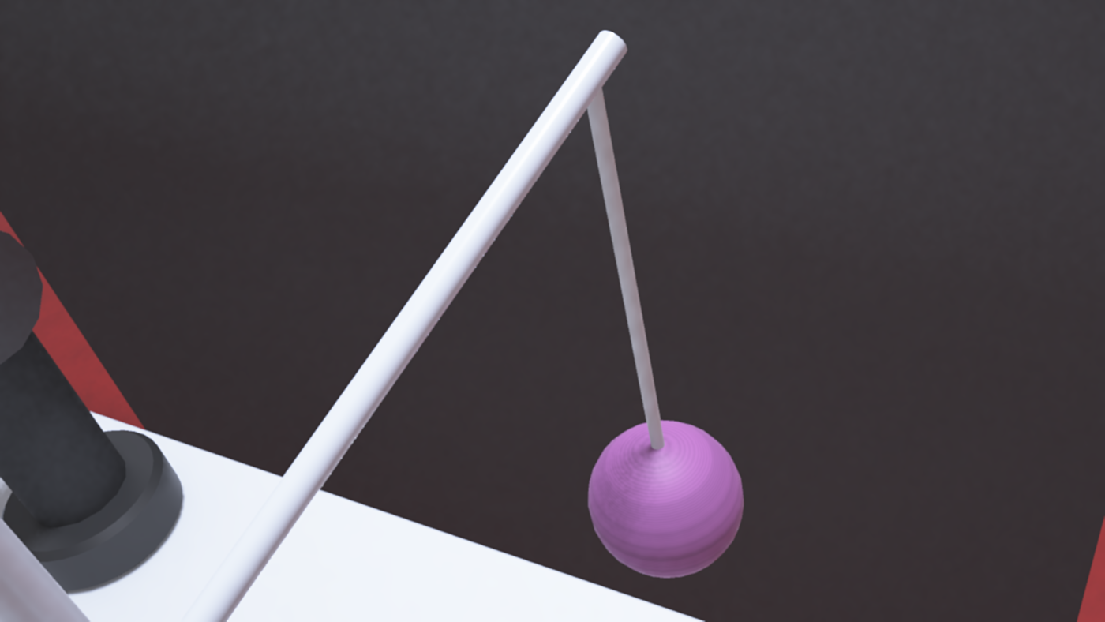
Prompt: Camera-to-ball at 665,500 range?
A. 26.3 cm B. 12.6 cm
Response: A

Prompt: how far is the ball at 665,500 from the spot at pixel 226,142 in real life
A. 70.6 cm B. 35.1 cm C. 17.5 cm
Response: A

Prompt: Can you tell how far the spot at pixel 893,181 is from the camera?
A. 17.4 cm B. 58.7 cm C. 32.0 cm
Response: B

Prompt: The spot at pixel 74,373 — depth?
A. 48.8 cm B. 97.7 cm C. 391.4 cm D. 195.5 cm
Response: D

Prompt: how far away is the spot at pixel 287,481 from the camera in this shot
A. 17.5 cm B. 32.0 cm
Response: A

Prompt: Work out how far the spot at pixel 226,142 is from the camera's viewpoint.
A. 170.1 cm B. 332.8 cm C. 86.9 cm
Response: C

